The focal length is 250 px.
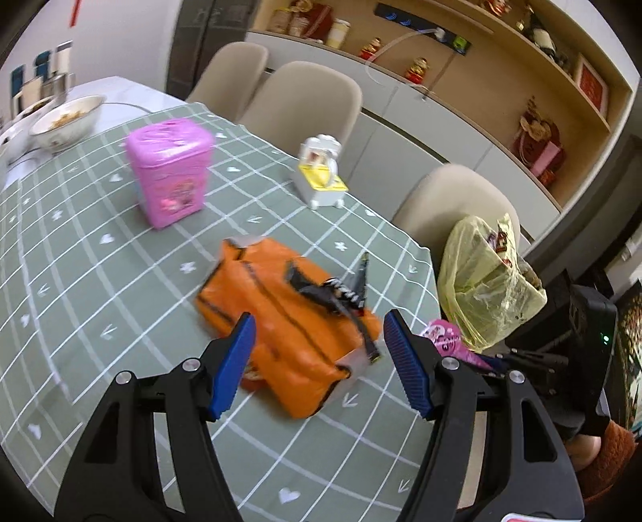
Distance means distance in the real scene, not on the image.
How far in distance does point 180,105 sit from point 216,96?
700mm

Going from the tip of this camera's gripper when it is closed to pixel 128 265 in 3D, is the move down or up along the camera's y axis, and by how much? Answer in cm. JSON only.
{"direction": "up", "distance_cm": 2.6}

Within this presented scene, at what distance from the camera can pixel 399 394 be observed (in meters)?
0.20

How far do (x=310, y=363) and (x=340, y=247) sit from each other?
0.17 m

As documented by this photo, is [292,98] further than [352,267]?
Yes

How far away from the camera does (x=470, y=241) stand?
363 millimetres

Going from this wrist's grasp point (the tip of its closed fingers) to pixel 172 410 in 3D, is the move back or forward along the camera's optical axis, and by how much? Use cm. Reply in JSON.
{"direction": "back", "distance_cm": 8.0}

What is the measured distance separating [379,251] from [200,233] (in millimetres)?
220

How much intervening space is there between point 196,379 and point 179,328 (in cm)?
13.2

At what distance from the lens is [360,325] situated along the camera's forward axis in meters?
0.19

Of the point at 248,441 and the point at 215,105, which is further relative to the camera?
the point at 215,105

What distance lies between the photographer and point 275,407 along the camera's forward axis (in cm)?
16.3

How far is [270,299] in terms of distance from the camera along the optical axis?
0.576ft

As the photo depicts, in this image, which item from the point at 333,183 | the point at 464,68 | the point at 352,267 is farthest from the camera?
the point at 464,68

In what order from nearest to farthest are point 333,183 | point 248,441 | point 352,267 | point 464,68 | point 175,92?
point 248,441
point 352,267
point 333,183
point 464,68
point 175,92

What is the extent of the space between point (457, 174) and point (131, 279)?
0.51 meters

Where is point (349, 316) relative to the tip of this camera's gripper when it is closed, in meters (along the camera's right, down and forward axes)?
(0.024, 0.013, 0.061)

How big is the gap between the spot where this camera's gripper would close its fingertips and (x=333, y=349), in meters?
0.05

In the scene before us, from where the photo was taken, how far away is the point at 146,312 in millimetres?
169

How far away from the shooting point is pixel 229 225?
0.851 feet

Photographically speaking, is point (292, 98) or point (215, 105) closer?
point (292, 98)

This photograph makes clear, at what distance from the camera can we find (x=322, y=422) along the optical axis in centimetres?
16.6

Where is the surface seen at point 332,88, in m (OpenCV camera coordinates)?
(0.045, -0.582, 0.716)

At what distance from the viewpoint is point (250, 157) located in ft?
1.17

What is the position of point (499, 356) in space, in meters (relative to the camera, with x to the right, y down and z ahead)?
(0.175, 0.098, 0.176)

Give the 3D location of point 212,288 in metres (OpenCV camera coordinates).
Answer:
(-0.086, 0.026, 0.183)

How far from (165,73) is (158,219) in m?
1.99
